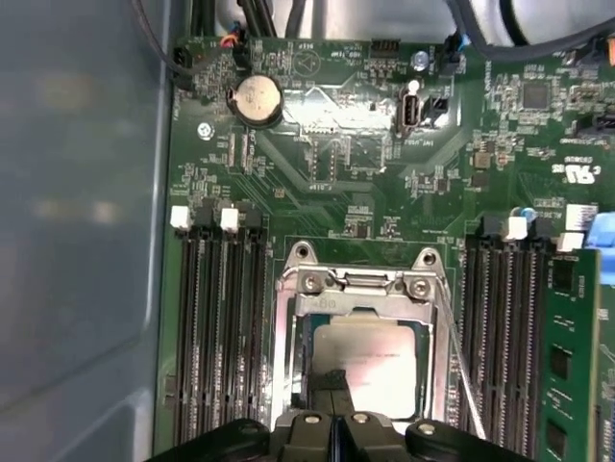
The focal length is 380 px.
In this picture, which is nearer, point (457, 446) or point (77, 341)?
point (457, 446)

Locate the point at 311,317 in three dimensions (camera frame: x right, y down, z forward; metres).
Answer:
(0.003, 0.035, 0.164)

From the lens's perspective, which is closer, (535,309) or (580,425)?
(580,425)

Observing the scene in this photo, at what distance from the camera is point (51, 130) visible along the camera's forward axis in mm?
102

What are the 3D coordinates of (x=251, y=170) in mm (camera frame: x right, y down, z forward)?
(-24, -29, 171)

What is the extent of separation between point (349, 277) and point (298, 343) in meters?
0.036

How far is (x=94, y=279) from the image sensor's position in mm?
125

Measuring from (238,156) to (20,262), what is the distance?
97 millimetres

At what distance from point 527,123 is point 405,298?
9.5cm

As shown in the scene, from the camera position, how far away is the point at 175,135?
6.79 inches

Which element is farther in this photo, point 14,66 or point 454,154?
point 454,154

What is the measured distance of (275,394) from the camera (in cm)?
16.7

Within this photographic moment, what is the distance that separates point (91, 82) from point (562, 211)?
190mm

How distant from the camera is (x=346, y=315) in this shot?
16.2 cm

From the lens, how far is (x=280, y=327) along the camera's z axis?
167 millimetres

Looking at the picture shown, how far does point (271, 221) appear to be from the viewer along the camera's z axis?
17.0 centimetres

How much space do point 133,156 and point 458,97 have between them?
5.51 inches

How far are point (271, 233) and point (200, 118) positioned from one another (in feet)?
0.201

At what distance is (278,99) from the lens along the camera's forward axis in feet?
0.544

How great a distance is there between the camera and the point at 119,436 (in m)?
0.149

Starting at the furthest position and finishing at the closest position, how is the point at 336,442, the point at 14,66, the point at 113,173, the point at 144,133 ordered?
the point at 144,133 > the point at 113,173 > the point at 336,442 > the point at 14,66

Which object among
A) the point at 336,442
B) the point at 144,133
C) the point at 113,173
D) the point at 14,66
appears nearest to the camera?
the point at 14,66

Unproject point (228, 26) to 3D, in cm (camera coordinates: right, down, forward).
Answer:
(-3.9, -10.4, 18.9)
